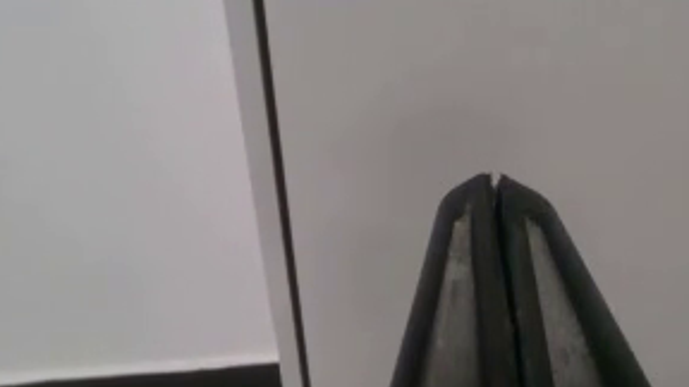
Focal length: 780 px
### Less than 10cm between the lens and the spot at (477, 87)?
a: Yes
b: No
b

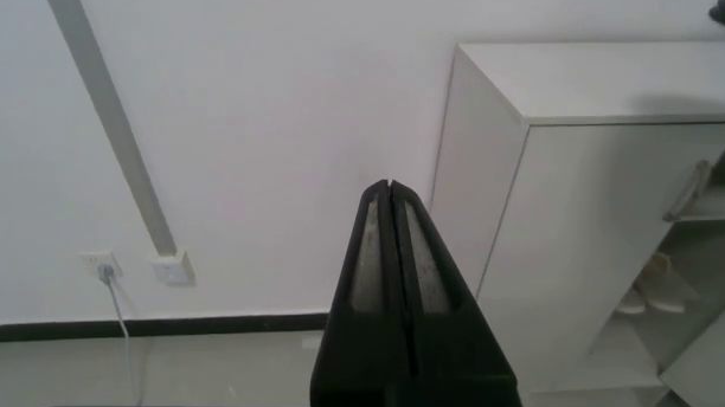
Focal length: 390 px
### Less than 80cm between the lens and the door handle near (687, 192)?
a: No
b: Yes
b

